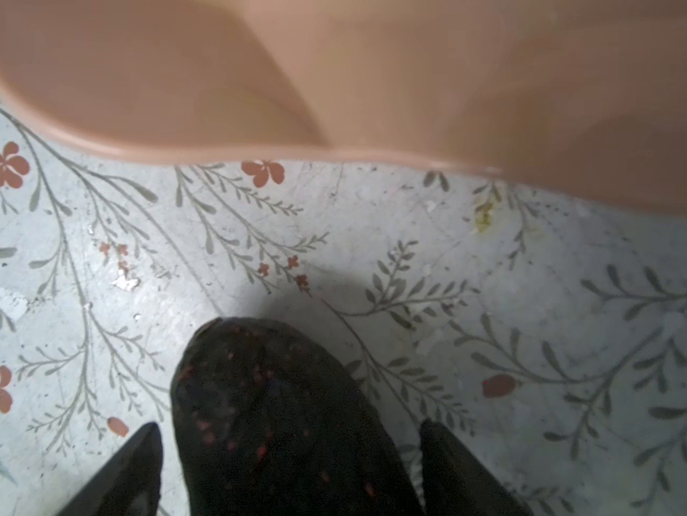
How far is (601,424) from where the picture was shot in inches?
5.15

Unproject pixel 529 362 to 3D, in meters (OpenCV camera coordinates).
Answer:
(0.059, 0.031, 0.127)

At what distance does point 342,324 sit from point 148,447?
6.4 cm

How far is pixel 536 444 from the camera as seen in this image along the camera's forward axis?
13.0 cm

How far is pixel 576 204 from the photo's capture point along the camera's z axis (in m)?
0.12

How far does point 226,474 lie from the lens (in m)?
0.07

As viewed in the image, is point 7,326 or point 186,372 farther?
point 7,326

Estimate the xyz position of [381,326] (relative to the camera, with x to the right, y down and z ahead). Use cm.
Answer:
(1.2, 2.1, 12.2)

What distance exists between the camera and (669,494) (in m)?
0.14

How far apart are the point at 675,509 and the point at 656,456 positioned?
18 mm

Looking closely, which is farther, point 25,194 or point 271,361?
point 25,194

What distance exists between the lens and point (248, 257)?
0.12 m

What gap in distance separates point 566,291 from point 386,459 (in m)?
0.08

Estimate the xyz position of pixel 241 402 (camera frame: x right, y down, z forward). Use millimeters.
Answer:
(-22, 29, 76)

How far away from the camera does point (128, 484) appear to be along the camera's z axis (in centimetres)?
7.2

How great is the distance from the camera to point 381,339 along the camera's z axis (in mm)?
122

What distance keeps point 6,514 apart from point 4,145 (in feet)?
0.42

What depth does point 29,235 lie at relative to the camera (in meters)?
0.11

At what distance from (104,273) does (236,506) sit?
0.08 meters

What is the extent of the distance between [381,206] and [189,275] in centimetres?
6.7
